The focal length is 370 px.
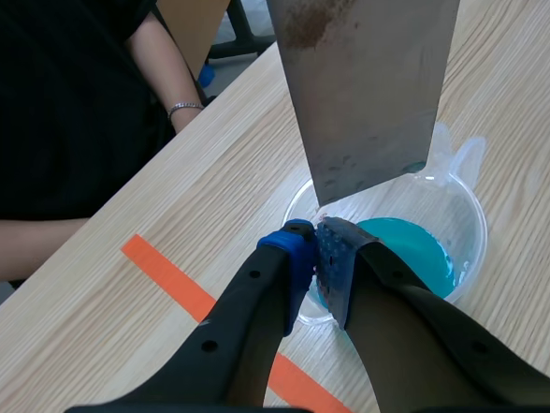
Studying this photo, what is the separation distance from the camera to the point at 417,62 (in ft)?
0.304

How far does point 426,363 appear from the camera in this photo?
70 mm

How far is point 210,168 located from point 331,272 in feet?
0.867

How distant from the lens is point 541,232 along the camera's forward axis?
23.2 centimetres

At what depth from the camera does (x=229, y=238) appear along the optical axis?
0.304m

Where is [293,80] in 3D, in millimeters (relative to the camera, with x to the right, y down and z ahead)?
(4, -30, 89)

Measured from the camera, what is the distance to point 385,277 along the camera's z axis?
0.086 metres

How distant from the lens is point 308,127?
0.336ft

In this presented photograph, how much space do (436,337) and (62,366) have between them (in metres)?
0.303

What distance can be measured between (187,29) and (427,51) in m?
1.121

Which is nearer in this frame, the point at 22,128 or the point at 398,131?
the point at 398,131

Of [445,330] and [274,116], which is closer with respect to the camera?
[445,330]

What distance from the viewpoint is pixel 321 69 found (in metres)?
0.087

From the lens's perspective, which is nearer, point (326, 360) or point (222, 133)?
point (326, 360)

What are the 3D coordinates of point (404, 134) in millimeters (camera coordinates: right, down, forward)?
(41, -23, 116)

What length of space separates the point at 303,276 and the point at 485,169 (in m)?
0.223

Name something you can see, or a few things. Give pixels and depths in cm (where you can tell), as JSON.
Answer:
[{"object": "clear cup", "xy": [470, 258]}, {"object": "grey metal sheet", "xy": [368, 81], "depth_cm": 9.3}]

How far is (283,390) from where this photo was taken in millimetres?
223
